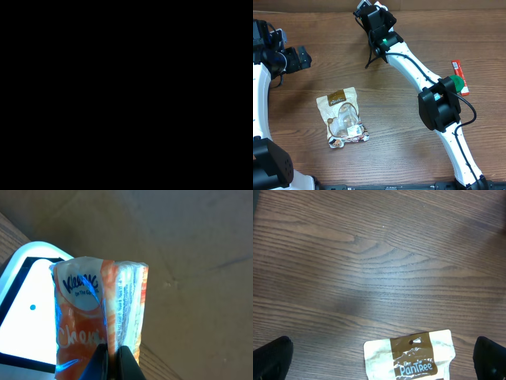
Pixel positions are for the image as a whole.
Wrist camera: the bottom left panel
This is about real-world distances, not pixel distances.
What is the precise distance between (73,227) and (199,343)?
0.866 feet

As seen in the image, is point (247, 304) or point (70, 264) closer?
point (70, 264)

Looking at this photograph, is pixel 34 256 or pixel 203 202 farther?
pixel 203 202

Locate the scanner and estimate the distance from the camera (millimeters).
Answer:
(17, 326), 126 millimeters

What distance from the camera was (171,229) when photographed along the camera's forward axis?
188 millimetres

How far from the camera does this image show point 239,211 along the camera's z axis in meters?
0.162

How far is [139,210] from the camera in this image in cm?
18.2

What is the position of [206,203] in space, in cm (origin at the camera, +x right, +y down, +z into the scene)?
(6.7, -6.8, 16.4)

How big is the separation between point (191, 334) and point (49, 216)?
0.264 m

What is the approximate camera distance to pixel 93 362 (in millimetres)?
73

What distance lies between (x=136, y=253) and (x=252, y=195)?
11.5cm

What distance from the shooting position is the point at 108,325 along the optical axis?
8.4 centimetres

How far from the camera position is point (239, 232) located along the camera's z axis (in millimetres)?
174

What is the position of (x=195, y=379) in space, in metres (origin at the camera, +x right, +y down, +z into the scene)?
(0.150, 0.206, 0.425)

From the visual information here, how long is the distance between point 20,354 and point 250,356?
329mm

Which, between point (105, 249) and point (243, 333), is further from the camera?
point (243, 333)

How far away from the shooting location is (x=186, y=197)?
164mm

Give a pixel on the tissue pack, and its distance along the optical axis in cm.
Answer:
[88,321], 9.6 cm

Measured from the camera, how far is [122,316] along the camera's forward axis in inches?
3.52
